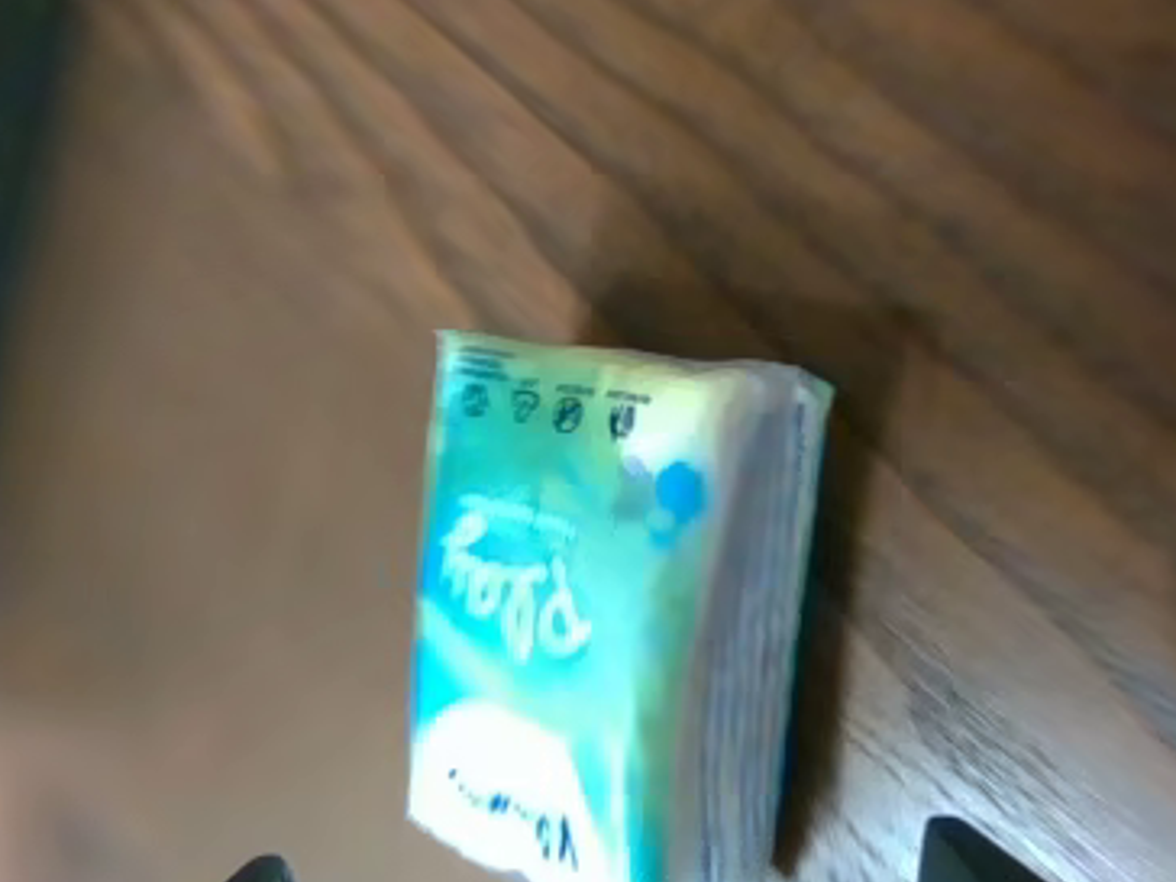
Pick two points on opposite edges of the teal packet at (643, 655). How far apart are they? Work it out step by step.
Real span ≈ 5.1 cm
Endpoints: (419, 631), (788, 671)
Apparent span = sqrt((788 - 419)^2 + (671 - 631)^2) = 371 px
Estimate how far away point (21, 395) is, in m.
0.312
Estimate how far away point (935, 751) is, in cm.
13.3
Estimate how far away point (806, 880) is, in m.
0.148
